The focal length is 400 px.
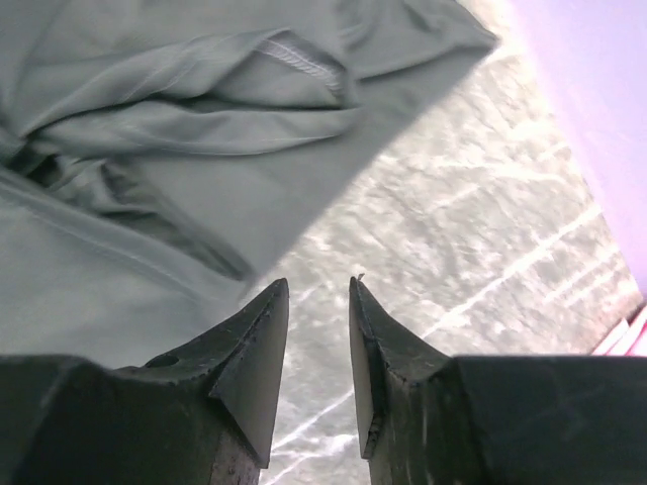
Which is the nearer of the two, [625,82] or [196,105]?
[196,105]

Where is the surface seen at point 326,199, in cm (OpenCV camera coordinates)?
(-0.3, -2.4, 23.0)

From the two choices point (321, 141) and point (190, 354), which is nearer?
point (190, 354)

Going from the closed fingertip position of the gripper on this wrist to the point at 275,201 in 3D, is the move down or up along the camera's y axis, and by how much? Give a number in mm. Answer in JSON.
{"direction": "up", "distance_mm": 40}

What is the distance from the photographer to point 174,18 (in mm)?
186

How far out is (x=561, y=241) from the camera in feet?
1.02

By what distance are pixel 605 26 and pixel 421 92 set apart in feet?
0.36

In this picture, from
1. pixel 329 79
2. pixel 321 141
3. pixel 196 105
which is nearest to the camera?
pixel 196 105

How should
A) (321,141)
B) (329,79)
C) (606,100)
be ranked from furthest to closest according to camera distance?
(606,100)
(321,141)
(329,79)

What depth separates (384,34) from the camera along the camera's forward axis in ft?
0.69

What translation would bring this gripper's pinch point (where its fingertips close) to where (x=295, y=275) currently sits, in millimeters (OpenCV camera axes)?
(-15, 2, 81)

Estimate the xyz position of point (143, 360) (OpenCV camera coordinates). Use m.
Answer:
(-0.098, 0.063, 0.206)

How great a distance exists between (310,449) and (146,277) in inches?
5.93

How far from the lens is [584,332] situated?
0.34 metres

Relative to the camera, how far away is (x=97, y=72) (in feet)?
0.48

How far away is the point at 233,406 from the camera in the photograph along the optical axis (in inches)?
2.93

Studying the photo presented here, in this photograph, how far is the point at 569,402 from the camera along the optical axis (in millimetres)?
31

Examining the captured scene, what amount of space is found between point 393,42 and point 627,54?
0.14 metres

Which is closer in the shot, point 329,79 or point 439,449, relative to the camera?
point 439,449

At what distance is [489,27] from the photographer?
25.4 centimetres

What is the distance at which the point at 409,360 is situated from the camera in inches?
2.99

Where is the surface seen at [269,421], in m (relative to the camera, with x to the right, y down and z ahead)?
(-0.018, 0.053, 0.114)

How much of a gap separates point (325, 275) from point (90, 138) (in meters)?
0.14

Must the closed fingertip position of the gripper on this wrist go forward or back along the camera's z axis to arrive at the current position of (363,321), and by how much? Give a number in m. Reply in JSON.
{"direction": "back", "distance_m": 0.047}

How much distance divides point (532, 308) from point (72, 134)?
31.7 centimetres

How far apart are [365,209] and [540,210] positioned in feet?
0.48

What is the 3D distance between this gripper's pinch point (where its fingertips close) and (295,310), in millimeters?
89
